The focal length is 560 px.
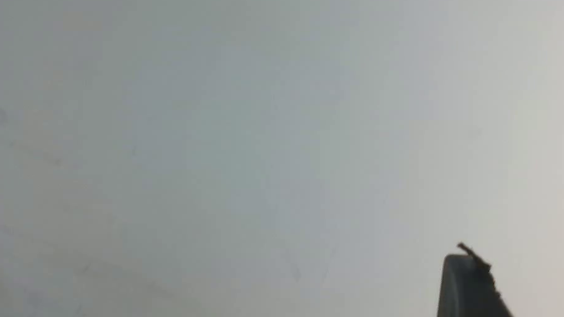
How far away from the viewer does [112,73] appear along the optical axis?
21.91 inches

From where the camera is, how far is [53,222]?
611mm

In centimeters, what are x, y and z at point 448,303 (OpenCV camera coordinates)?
(3.1, 2.7, 10.3)

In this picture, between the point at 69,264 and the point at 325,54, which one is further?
the point at 69,264

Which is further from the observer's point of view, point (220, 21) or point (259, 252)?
point (259, 252)

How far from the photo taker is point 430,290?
2.006 ft

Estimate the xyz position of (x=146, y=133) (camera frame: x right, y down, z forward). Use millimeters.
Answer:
(-137, -26, 574)

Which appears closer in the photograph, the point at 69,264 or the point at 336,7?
the point at 336,7

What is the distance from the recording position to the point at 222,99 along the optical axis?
55.9 centimetres

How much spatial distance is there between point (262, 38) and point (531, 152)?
0.296 m

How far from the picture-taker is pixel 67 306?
64.3 cm

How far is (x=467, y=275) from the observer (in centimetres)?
9.9

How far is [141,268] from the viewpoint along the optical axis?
2.043ft

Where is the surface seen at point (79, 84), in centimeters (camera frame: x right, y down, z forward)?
(-19.8, -7.3, 56.2)

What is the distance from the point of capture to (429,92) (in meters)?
0.543

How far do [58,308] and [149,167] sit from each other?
0.665 ft

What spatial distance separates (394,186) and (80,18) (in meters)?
0.349

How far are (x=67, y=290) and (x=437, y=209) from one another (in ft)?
1.358

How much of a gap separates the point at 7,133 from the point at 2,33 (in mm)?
100

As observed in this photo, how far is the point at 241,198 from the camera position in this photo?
0.590 metres

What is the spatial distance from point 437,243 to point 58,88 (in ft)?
1.377
